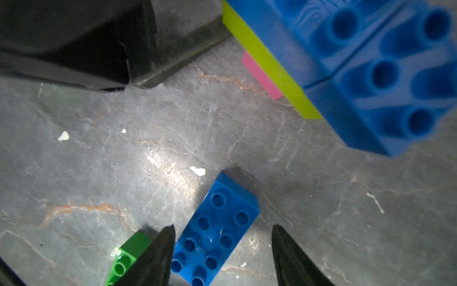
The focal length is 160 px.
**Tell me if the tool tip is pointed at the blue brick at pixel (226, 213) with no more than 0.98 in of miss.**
Yes

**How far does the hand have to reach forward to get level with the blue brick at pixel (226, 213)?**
0.2 in

